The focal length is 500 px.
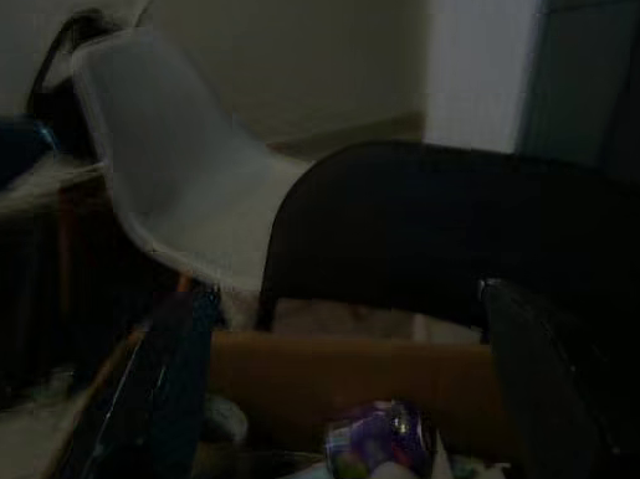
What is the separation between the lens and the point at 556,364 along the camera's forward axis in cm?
8.0

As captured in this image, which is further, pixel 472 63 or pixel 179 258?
pixel 179 258

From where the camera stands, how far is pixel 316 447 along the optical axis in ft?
1.67

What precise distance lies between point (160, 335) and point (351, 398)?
1.375ft

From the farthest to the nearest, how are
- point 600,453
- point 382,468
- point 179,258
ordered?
point 179,258 > point 382,468 > point 600,453

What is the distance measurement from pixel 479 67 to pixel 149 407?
0.48 m

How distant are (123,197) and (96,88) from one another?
0.21 metres

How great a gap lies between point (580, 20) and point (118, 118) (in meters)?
0.80

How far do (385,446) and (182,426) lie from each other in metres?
0.39

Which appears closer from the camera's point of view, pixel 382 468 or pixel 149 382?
pixel 149 382

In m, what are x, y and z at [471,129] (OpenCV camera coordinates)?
(0.153, -0.112, 0.513)

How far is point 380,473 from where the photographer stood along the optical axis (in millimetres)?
411

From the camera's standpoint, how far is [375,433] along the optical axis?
450mm

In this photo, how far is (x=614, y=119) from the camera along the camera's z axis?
48.4 cm

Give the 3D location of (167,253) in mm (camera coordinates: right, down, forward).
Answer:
(-273, 24, 896)

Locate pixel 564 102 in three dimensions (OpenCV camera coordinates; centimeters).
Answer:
(23.4, -13.2, 48.2)

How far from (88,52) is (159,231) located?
35.7 cm

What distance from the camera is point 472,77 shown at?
19.20 inches

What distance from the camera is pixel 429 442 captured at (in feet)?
1.47

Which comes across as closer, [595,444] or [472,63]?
[595,444]

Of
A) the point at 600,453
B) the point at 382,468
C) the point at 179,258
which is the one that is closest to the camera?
the point at 600,453

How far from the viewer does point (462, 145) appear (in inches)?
20.89

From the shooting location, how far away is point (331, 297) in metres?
0.53
